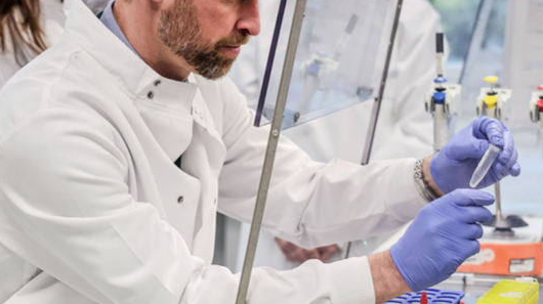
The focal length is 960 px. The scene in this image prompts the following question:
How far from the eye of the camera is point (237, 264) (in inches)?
132

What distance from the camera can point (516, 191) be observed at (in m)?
2.05

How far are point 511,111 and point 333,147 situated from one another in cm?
53

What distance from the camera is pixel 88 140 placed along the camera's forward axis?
1278 millimetres

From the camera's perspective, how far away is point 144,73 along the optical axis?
1.39m

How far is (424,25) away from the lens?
261 centimetres

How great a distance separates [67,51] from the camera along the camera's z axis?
1.40 metres

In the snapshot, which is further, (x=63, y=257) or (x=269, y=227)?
(x=269, y=227)

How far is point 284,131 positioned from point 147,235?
275 millimetres

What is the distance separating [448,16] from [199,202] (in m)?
1.98

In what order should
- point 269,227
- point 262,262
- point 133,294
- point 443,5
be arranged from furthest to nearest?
point 443,5 → point 269,227 → point 262,262 → point 133,294

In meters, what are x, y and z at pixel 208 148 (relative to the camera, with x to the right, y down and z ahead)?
(-0.10, -0.01, 1.57)

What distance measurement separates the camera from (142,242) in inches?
48.6

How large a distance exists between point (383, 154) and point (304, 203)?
0.68 m

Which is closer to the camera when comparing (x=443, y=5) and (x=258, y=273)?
(x=258, y=273)

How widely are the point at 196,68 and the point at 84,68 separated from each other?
163 mm

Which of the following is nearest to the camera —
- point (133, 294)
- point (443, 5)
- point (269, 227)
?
point (133, 294)

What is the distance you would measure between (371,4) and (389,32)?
0.17m

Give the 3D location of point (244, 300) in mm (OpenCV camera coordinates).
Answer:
(-36, 196, 1262)

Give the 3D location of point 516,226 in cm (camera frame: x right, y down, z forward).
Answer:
(49, 15, 194)

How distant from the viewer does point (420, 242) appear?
4.06 feet

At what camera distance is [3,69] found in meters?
2.27

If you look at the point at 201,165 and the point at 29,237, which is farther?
the point at 201,165
